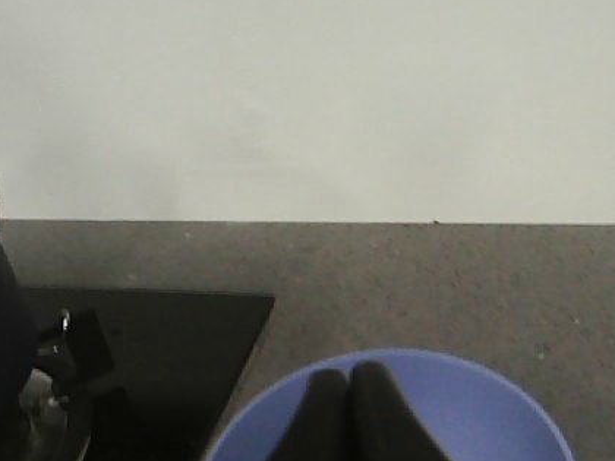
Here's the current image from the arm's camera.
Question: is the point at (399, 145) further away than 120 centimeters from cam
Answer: No.

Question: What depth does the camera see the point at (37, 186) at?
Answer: 63.9 centimeters.

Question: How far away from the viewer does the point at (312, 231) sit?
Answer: 57.7 centimeters.

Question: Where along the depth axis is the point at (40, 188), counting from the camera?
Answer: 64.0 centimeters.

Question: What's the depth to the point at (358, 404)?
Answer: 9.7 centimeters.

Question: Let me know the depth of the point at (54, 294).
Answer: 54.9 centimeters.

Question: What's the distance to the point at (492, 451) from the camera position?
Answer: 32.3 centimeters.

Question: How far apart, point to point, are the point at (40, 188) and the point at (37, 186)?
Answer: 0.3 centimeters.

